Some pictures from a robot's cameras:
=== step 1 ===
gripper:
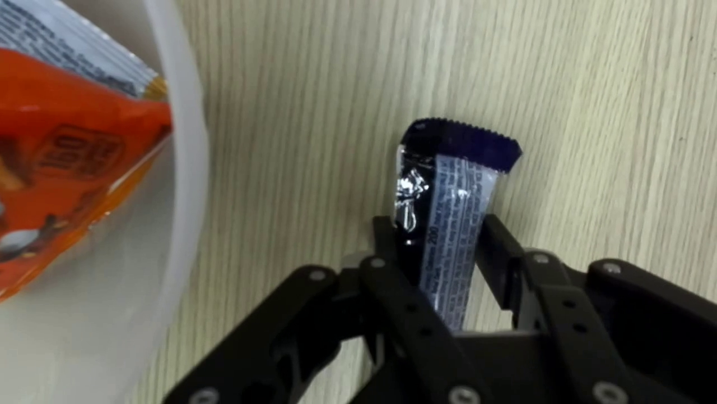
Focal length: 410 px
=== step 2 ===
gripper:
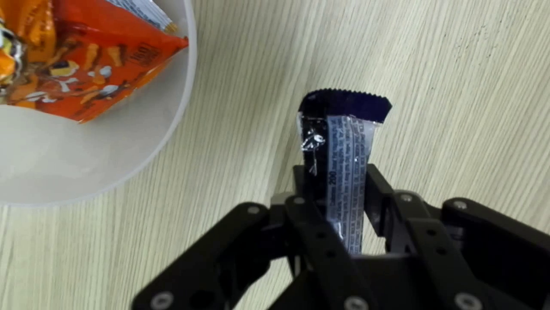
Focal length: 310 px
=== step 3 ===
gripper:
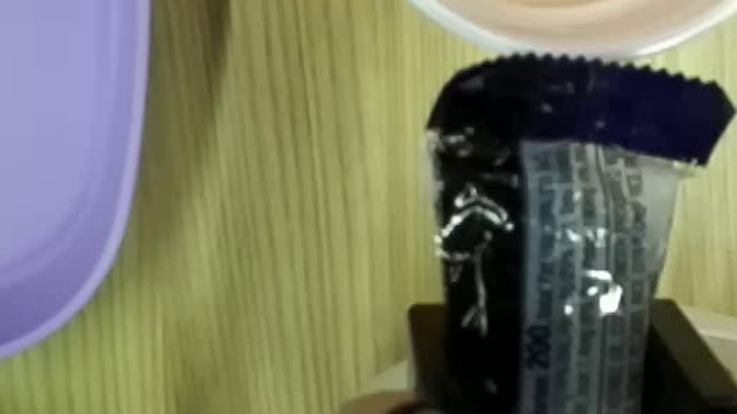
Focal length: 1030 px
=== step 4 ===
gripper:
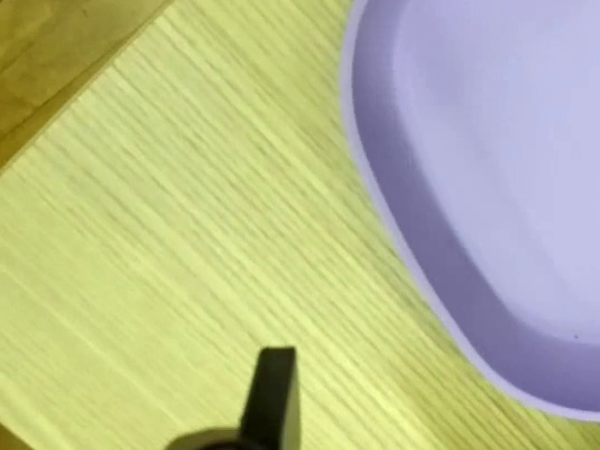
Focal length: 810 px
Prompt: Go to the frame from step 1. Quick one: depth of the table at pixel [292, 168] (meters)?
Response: 0.170 meters

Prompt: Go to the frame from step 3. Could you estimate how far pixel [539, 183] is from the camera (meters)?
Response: 0.148 meters

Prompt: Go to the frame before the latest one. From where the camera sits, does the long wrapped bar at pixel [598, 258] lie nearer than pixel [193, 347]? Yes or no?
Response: Yes

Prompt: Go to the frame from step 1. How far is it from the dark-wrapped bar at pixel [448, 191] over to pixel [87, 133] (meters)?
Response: 0.112 meters

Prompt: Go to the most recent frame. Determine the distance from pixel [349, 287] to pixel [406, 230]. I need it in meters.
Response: 0.046 meters

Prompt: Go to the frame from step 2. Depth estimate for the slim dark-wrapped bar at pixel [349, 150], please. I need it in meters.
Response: 0.149 meters

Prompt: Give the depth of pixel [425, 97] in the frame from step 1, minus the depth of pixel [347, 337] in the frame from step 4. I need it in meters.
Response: -0.124 meters

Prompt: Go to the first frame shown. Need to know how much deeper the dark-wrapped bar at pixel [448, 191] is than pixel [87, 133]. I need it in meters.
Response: 0.055 meters

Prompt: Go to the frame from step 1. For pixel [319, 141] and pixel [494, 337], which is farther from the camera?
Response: Pixel [319, 141]

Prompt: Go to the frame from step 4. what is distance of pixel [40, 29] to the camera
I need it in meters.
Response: 0.996 meters

